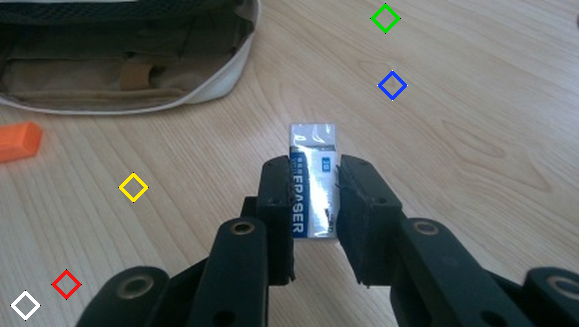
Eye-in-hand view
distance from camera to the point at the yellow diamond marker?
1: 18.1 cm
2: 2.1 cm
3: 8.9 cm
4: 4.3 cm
1: 18.1 cm
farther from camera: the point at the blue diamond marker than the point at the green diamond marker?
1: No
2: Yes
1: No
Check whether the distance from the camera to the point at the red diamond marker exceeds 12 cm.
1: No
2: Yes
2: Yes
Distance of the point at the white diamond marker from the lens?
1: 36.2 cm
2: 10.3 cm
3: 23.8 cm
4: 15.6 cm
4: 15.6 cm
